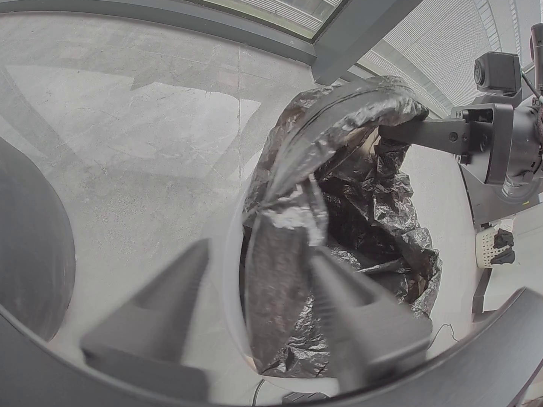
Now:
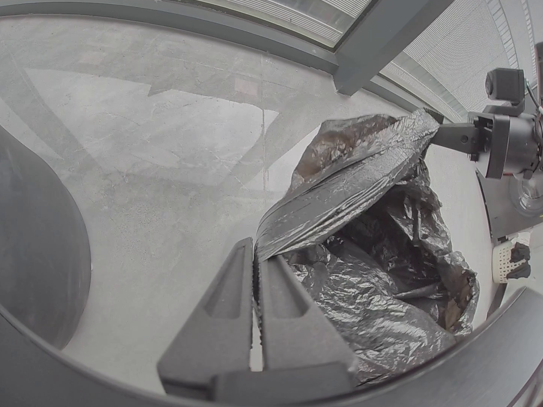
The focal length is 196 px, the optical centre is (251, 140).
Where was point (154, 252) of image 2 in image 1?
[134, 240]
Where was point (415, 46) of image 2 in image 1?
[397, 36]
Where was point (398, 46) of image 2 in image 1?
[378, 33]
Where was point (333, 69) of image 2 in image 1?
[311, 60]
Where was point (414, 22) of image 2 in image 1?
[391, 12]
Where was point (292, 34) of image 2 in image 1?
[271, 25]
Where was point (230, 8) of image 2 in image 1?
[209, 0]
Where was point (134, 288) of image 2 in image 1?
[117, 276]
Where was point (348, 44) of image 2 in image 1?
[327, 34]
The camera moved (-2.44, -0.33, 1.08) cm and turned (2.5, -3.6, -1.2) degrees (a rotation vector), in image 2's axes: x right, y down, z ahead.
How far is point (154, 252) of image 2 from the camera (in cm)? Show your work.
Same point in image 1: (134, 240)
Lens distortion: too large to triangulate
Estimated depth ≈ 25.5 cm
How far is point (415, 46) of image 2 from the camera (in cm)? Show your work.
Same point in image 1: (397, 36)
Lens distortion: too large to triangulate
Estimated depth ≈ 55.2 cm
